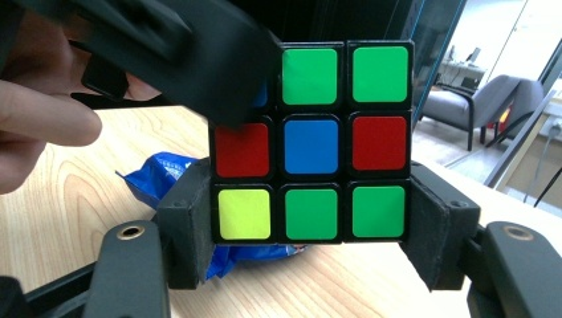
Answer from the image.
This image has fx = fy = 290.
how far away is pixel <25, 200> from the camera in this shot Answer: 22.8 centimetres
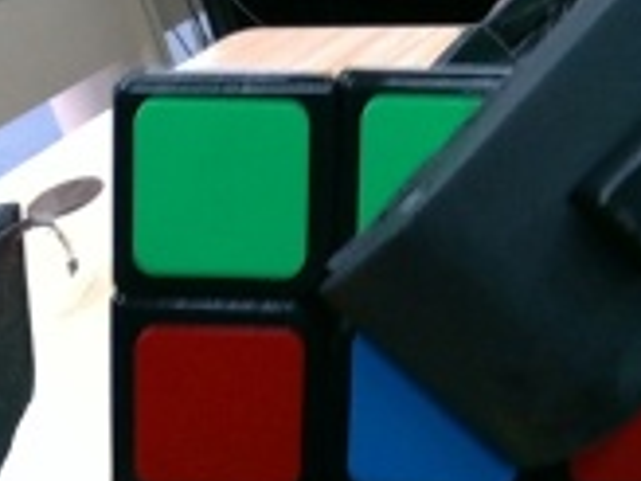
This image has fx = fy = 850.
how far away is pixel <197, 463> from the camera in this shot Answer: 7.5 centimetres
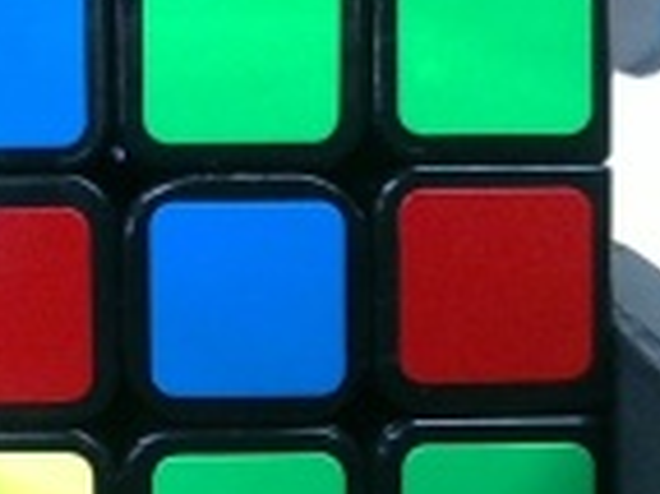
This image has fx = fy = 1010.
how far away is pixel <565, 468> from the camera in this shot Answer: 8.5 centimetres
